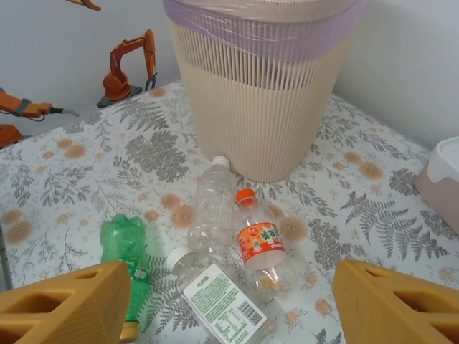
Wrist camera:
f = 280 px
Work out how far the gripper fingertips are from the orange-label bottle at x=260, y=238.
Answer:
Approximately 0.281 meters
State the up/down offset of the bin at x=260, y=61 from the gripper's pointing line in the tool frame.
Answer:
Up 0.043 meters
need to line the fingers up with the bin at x=260, y=61, which way, left or right?
Answer:
Right
Tool tip moves 0.2 meters along its heading. Still short of the bin at x=260, y=61 afterwards? Return a boolean.
Answer:
True
